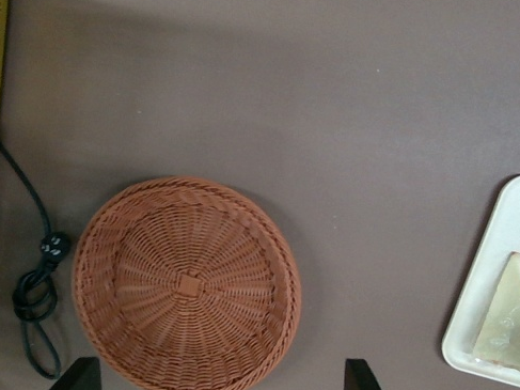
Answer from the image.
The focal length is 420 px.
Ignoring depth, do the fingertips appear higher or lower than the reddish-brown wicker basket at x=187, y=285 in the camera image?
lower
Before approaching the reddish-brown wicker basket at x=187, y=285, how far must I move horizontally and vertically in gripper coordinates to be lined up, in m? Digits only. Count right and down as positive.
-0.078, 0.087
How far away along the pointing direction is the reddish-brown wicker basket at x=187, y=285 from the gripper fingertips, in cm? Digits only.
38.0
